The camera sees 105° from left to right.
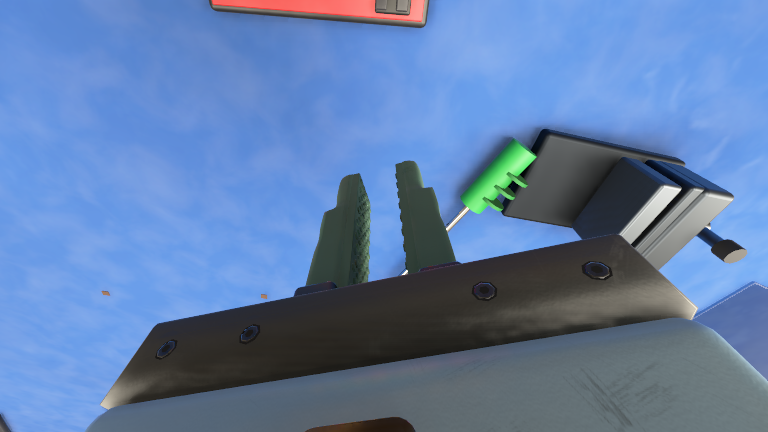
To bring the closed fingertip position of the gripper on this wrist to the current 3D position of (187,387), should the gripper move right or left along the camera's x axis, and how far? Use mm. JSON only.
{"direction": "left", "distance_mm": 37}

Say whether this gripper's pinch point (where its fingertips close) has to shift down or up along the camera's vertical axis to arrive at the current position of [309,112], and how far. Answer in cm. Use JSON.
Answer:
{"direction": "up", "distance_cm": 7.2}

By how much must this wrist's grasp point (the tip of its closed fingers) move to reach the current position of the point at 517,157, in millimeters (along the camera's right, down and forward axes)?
(114, -34, 100)

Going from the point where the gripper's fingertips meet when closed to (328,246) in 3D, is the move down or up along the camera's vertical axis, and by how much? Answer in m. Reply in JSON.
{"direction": "down", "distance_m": 0.026}

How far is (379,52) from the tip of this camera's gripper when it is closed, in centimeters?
13.2

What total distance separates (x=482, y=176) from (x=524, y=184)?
36 millimetres

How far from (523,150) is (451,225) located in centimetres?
9.8

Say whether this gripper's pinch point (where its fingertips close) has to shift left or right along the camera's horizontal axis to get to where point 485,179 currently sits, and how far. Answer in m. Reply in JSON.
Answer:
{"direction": "right", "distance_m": 0.093}

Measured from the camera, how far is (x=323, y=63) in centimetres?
23.1

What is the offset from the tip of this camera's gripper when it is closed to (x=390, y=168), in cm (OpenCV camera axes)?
(0.7, -2.9, 13.2)

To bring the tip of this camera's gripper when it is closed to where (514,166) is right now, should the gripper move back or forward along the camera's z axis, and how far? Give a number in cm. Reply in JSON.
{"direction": "forward", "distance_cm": 10.4}

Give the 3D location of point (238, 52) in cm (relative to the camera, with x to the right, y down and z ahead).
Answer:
(-11.0, -12.4, 22.6)

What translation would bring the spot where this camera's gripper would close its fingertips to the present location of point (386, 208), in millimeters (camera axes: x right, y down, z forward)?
(3, 8, 159)

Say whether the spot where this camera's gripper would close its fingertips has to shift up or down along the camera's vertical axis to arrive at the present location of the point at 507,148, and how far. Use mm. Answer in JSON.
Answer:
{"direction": "up", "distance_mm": 43}

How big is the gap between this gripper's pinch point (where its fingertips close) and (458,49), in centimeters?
14.5

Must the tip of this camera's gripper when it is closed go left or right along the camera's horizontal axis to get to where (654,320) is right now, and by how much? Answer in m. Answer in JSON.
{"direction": "right", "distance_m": 0.044}

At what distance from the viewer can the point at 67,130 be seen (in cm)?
25.9

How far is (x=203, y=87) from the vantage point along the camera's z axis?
24.0 cm

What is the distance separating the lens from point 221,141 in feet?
0.875

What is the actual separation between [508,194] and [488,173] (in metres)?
0.026
